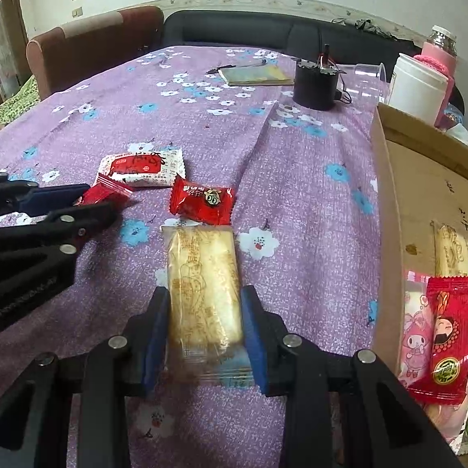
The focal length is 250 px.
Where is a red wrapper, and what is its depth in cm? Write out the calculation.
Location: (198, 202)
Edges: (171, 194), (231, 209)
Span in pixels = √((231 - 171)² + (209 - 194)²) = 62 px
Physical span ≈ 4.1 cm
Depth = focal length · physical span / span in pixels = 250 · 4.1 / 62 = 16.5 cm
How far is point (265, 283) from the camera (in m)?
0.131
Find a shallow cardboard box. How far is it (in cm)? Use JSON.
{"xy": [416, 188], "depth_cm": 16.5}
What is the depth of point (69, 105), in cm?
32.1
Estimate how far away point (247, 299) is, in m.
0.107
